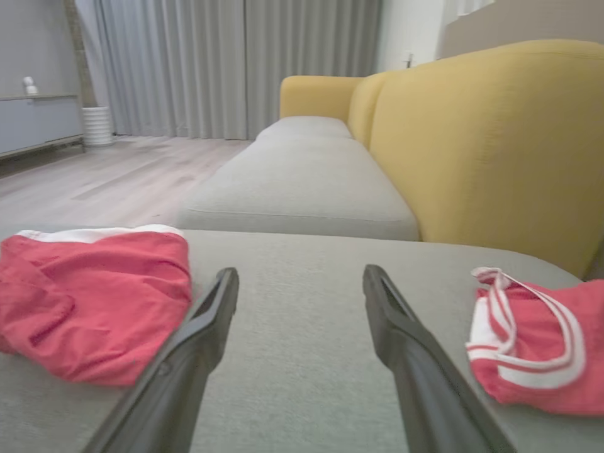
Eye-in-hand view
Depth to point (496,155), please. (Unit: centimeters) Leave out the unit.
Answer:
54.3
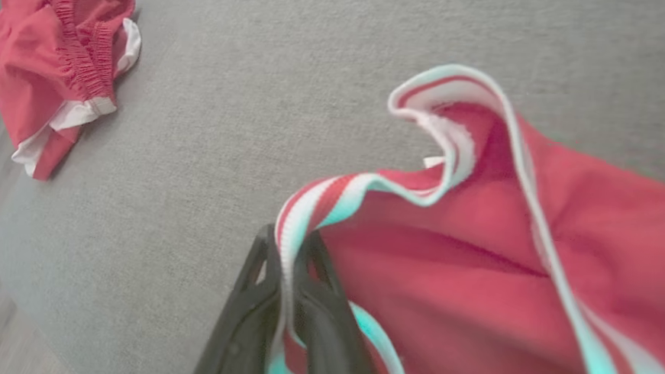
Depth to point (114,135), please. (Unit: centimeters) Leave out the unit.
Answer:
31.4
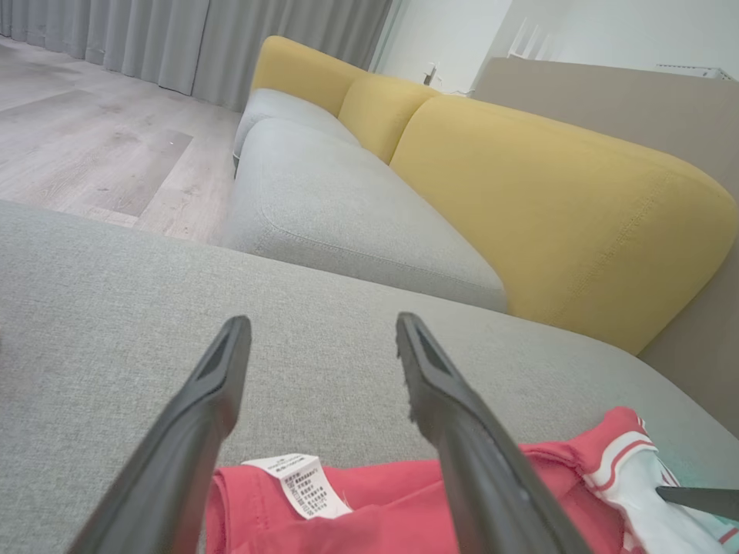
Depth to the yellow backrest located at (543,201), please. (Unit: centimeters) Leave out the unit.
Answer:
87.6
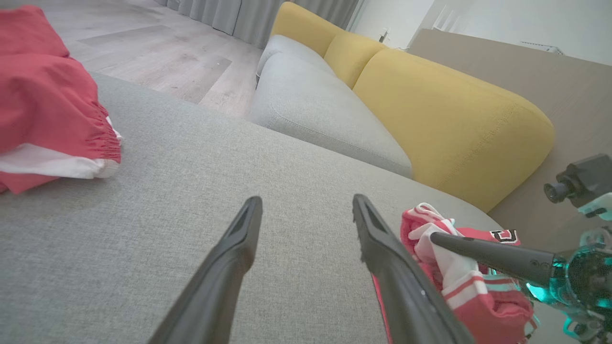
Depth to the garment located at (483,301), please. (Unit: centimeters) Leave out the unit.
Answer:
15.8
